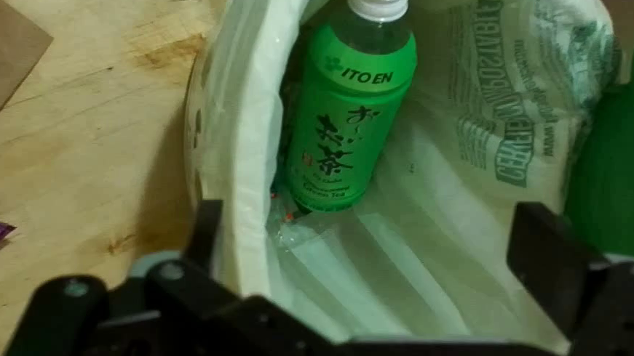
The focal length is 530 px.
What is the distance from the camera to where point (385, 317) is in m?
0.40

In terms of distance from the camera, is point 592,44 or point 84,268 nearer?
point 592,44

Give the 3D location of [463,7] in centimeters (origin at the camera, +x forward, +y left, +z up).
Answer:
(29.7, -7.9, 9.3)

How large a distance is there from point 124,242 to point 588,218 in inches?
12.79

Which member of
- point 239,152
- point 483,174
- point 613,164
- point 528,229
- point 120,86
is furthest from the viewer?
point 120,86

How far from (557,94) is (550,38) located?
1.27 inches

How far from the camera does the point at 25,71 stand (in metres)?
0.36

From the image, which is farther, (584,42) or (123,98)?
(123,98)

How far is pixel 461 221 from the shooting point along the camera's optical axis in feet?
1.17

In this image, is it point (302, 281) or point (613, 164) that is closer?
point (613, 164)

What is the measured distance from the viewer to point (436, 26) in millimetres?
322

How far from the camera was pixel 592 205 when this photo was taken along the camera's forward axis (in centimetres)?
32.4

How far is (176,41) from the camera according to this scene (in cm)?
40.6

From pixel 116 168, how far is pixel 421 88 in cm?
23.5

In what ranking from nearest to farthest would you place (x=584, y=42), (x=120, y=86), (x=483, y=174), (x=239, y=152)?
(x=239, y=152), (x=584, y=42), (x=483, y=174), (x=120, y=86)

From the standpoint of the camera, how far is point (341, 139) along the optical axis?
329 millimetres

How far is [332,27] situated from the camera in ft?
0.93

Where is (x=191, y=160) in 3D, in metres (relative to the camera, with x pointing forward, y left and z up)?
(0.354, 0.085, 0.012)

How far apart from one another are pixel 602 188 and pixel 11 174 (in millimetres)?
384

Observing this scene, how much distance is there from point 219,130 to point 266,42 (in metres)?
0.05

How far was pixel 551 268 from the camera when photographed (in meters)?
0.14

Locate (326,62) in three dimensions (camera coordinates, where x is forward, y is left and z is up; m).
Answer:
(0.290, -0.005, 0.063)

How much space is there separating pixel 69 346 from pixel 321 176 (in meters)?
0.28
